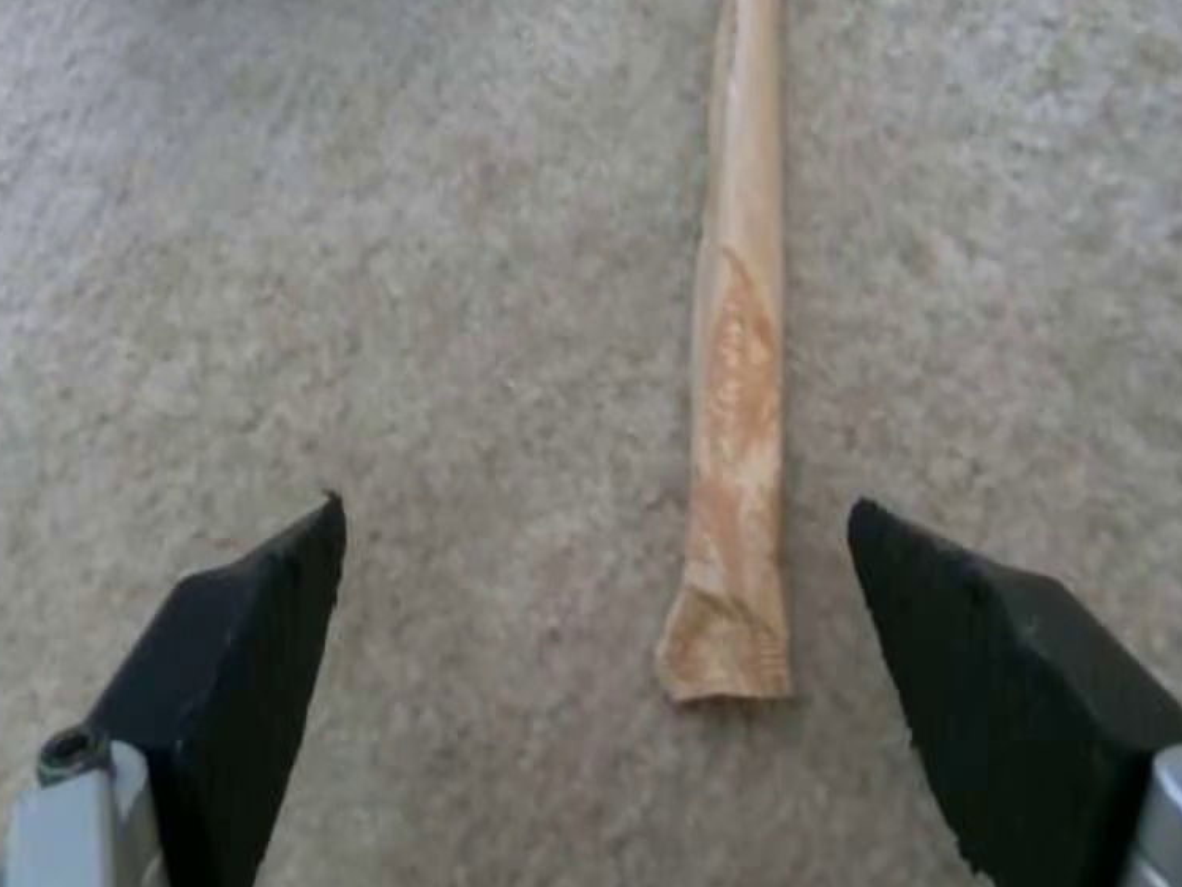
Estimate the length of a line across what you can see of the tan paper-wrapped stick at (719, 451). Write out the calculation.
Physical size ≈ 11.8 cm
Edges: (714, 68), (723, 695)
Size in pixels = √((723 - 714)² + (695 - 68)²) = 627 px
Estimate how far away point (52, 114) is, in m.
0.284
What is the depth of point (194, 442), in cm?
19.2
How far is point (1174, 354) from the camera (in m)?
0.133
